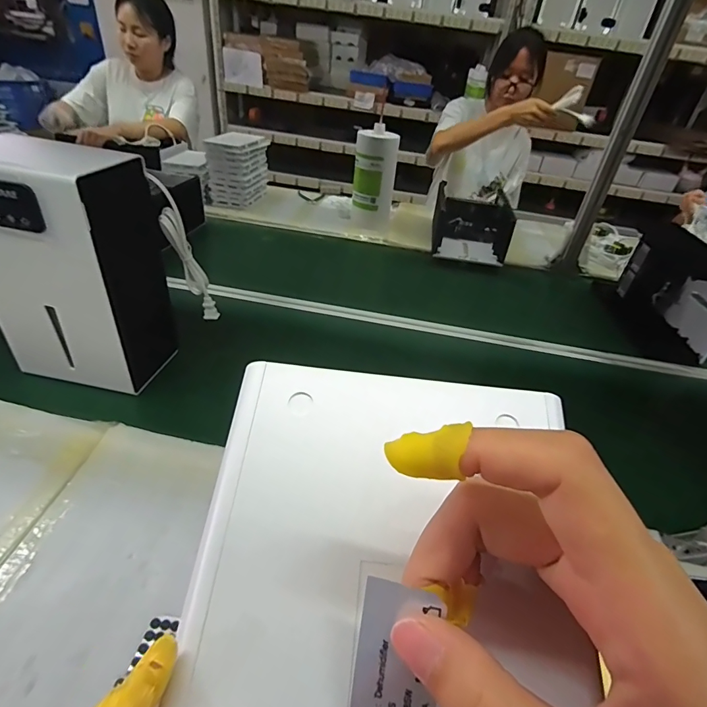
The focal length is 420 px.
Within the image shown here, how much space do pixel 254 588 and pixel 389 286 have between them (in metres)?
1.211

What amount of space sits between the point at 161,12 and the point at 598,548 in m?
2.121

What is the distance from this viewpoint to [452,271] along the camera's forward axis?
1.271 m

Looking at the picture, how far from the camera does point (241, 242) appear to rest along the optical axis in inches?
50.72

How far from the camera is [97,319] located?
0.641 metres

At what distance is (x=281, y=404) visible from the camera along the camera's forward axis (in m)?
0.170

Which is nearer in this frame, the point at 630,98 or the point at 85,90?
the point at 630,98

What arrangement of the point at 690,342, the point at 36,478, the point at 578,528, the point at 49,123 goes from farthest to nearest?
the point at 49,123
the point at 690,342
the point at 36,478
the point at 578,528

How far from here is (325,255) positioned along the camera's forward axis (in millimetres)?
1304

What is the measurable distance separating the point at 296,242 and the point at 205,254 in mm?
272

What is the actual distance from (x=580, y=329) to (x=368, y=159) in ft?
2.669

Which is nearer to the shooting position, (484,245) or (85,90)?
(484,245)

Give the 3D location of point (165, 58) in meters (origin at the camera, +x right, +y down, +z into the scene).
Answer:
(-0.728, -1.146, 1.667)

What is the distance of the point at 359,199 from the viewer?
1314mm

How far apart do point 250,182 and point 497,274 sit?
850 millimetres

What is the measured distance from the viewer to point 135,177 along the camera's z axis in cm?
61.3

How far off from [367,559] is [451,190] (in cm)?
176.1

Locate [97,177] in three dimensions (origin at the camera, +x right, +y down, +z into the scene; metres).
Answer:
(-0.320, -0.221, 0.541)

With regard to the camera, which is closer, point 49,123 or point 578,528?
point 578,528

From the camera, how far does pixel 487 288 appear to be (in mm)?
1290

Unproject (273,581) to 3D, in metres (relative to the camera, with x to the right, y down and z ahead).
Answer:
(-0.026, 0.075, 0.139)

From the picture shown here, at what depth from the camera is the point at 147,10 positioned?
1588 mm

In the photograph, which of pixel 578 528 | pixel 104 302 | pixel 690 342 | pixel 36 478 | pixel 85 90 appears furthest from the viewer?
pixel 85 90
